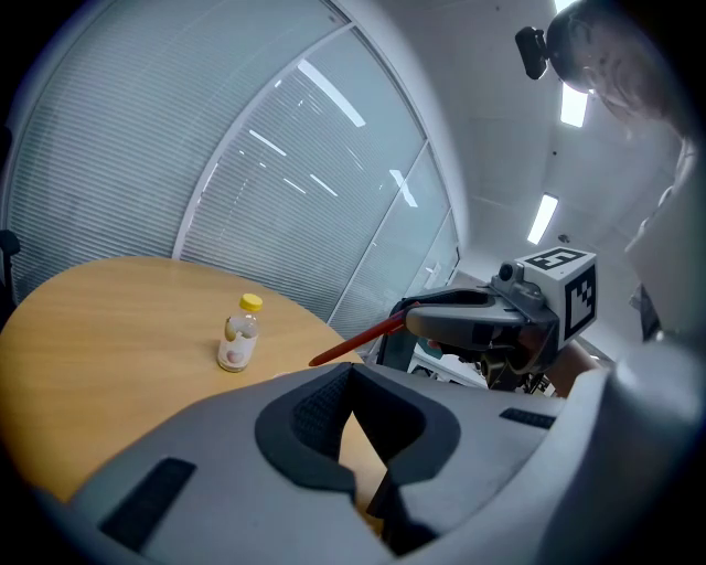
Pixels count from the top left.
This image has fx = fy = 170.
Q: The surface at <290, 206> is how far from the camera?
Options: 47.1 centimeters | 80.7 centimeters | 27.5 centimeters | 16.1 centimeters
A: 80.7 centimeters
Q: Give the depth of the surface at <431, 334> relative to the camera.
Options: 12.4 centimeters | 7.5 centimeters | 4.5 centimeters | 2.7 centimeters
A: 12.4 centimeters
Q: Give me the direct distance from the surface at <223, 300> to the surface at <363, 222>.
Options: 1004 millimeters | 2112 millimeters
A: 1004 millimeters
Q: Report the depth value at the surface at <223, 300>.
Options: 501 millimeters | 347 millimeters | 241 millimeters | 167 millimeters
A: 501 millimeters
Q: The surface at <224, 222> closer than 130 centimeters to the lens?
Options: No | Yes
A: Yes
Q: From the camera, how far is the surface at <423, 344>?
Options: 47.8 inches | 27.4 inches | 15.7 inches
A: 47.8 inches
